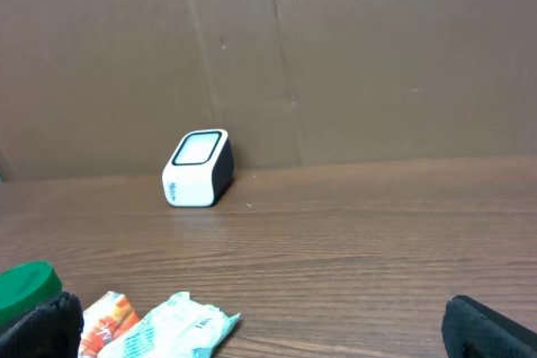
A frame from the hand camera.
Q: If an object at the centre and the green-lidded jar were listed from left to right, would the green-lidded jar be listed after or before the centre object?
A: Before.
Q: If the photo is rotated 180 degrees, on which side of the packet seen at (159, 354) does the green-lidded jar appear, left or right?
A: Right.
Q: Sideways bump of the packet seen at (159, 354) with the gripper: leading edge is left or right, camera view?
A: Left.
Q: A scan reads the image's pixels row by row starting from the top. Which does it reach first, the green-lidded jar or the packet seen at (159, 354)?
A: The green-lidded jar.
